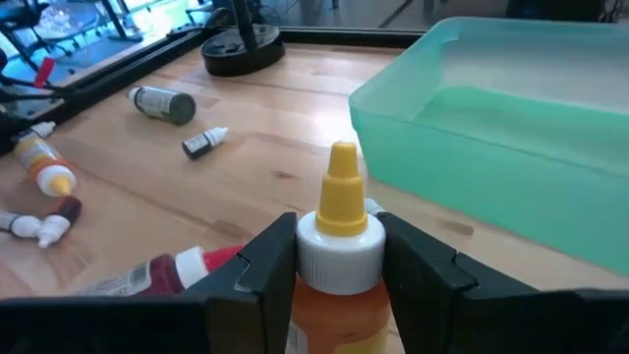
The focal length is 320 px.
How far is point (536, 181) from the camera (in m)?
0.17
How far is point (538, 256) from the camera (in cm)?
18.9
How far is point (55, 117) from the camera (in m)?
0.44
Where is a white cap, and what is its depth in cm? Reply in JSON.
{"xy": [193, 271], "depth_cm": 19.1}
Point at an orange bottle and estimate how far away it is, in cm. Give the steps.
Pixel: (341, 313)
Endpoints: (298, 246), (382, 253)
Span in the image = sqrt((382 - 298)**2 + (253 - 246)**2) = 84 px
Physical span ~ 2.4 cm
Depth = focal length * physical span / span in the image = 320 * 2.4 / 84 = 9.1 cm
